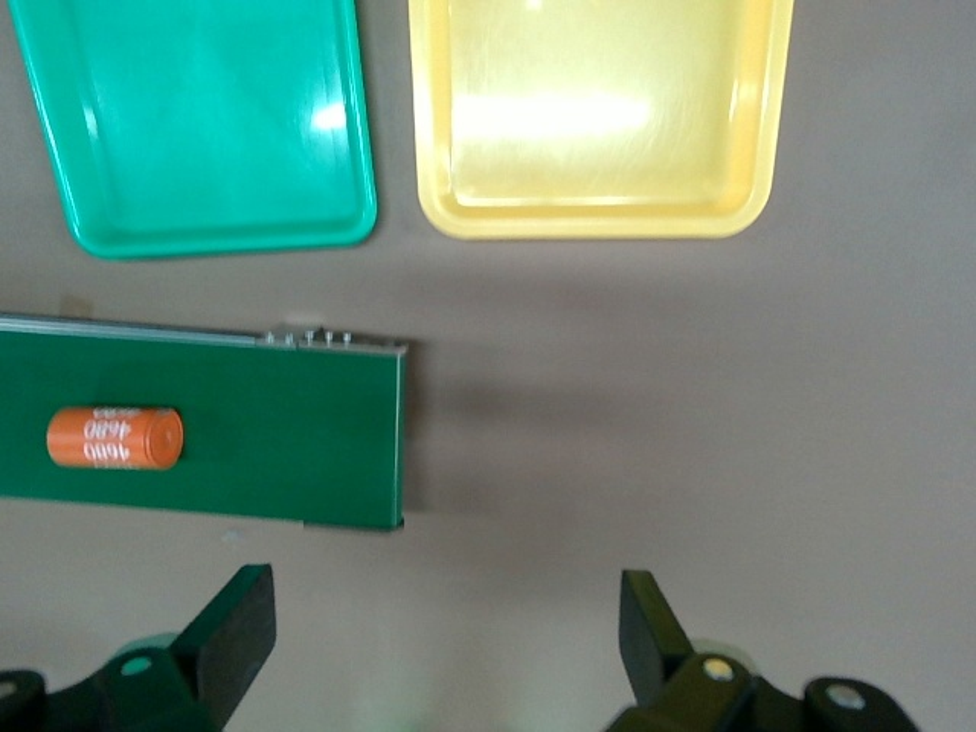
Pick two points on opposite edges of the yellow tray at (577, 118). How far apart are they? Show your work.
Actual span ≈ 26.7 cm
Edges: (415, 119), (778, 119)
Span in the image = 778 − 415 = 363 px
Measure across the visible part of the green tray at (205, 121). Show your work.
Actual span ≈ 25.1 cm
Edges: (42, 130), (365, 116)
Span in the image = √((365 − 42)² + (130 − 116)²) = 323 px
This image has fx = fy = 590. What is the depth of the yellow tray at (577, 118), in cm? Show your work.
Depth = focal length × actual span ÷ span in the image = 590 × 26.7 ÷ 363 = 43.4 cm
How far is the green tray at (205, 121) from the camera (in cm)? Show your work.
Depth = focal length × actual span ÷ span in the image = 590 × 25.1 ÷ 323 = 45.8 cm
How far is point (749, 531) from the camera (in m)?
0.549
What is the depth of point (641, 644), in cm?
12.7
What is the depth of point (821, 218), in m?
0.465
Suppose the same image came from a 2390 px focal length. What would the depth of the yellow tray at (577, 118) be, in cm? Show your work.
Depth = focal length × actual span ÷ span in the image = 2390 × 26.7 ÷ 363 = 175.8 cm
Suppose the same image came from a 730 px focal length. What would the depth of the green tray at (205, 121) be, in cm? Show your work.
Depth = focal length × actual span ÷ span in the image = 730 × 25.1 ÷ 323 = 56.7 cm
